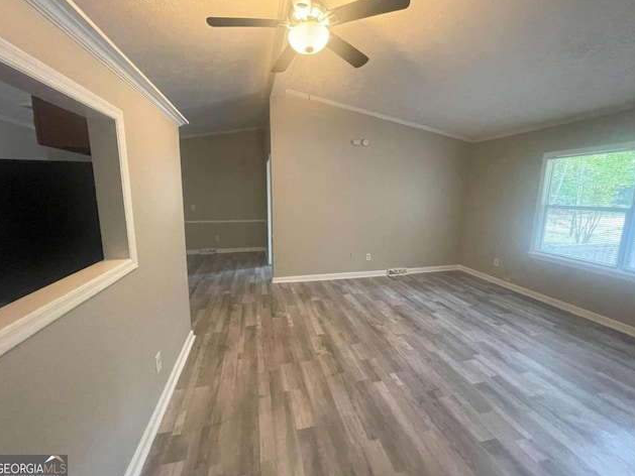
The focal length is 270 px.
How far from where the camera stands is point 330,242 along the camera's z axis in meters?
4.58

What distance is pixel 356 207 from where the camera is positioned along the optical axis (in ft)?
15.1

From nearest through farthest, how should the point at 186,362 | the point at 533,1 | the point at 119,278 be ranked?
the point at 119,278 → the point at 533,1 → the point at 186,362

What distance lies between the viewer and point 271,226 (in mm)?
4563

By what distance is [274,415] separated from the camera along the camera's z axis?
181 cm

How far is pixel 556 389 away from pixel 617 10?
2592 millimetres

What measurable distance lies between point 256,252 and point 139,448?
5262 millimetres

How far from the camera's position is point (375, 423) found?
5.79 ft

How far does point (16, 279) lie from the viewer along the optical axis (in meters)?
1.32

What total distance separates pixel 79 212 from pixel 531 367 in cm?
351

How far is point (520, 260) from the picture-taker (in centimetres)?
408

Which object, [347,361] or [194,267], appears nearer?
[347,361]

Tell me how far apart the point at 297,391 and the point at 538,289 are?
147 inches

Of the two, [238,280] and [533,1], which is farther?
[238,280]

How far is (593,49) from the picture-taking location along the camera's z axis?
207cm

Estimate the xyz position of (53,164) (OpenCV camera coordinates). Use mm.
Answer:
(-1467, -406, 1520)

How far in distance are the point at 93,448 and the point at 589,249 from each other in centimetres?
482

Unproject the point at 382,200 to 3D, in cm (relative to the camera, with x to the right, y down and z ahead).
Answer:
(111, -65, 470)

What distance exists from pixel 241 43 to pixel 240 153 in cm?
415

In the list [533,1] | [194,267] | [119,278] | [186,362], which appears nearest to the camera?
[119,278]

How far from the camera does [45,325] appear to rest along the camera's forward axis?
2.81 ft

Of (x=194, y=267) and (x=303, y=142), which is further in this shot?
(x=194, y=267)

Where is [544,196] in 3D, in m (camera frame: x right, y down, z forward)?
(3.13, -0.58, 3.77)
